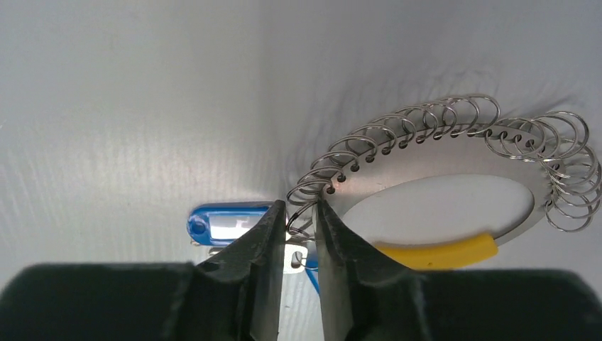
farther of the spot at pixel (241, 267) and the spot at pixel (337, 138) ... The spot at pixel (337, 138).
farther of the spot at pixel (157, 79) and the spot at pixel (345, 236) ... The spot at pixel (157, 79).
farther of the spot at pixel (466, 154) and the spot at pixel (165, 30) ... The spot at pixel (466, 154).
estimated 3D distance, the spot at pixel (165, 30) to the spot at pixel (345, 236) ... 9.9 cm.
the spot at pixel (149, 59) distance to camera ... 11.7 cm.
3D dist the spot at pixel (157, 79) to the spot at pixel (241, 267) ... 8.7 cm.
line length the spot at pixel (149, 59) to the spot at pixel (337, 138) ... 8.3 cm.
